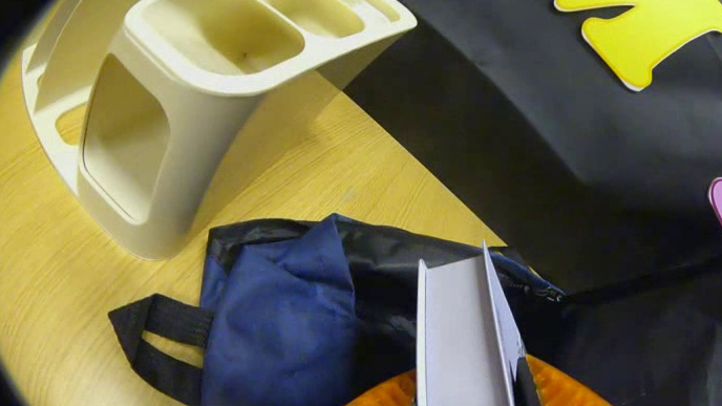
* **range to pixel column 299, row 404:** 0.141 m
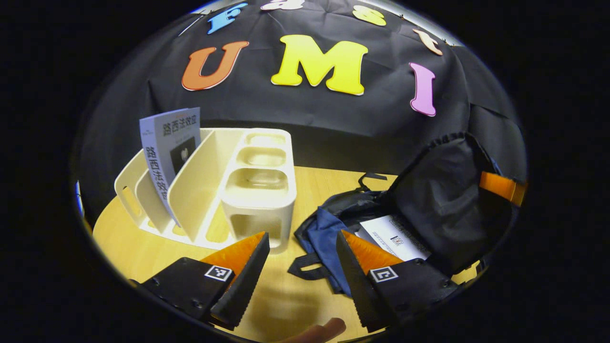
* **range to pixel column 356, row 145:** 0.557 m
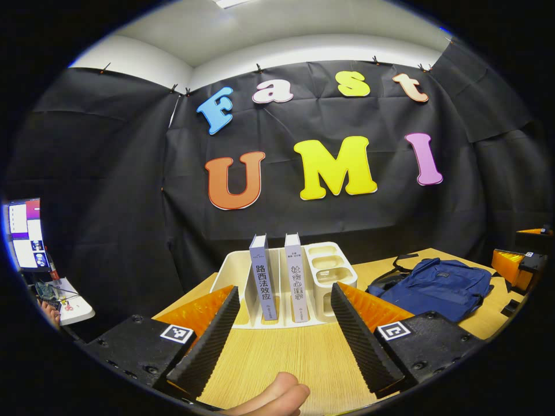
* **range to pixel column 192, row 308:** 0.096 m
